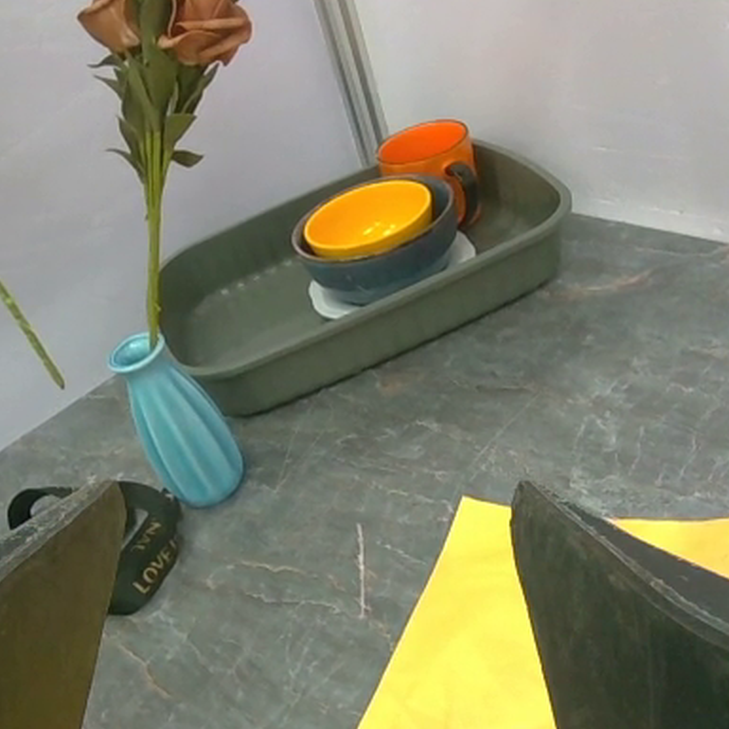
Question: Which side of the vase is its far side from the gripper, left or right, as the camera sees it?
Answer: Left

Question: Suppose the vase gets flicked horizontally so it leaves the picture as soon as possible. Does it go left or right?
Answer: Left

Question: Pulling the rust rose seen at (209,25) to centre it in the picture: is the leading edge its right or left side?
Answer: Right

